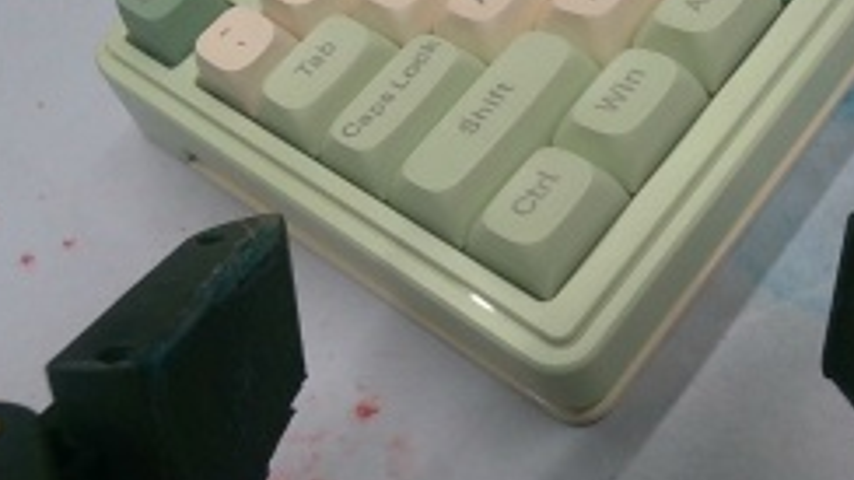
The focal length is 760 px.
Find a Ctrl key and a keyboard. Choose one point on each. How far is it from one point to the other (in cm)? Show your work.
Ctrl key: pixel (547, 215), depth ≈ 11.8 cm
Keyboard: pixel (512, 78), depth ≈ 13.2 cm
Gap across the image ≈ 2.6 cm
Depth gap = 13.2 − 11.8 = 1.4 cm
Straight-line distance = √(gap across the image² + depth gap²) = √(2.6² + 1.4²) = 3.0 cm
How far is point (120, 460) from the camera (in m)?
0.073
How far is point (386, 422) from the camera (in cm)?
14.3
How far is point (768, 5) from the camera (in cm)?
13.3
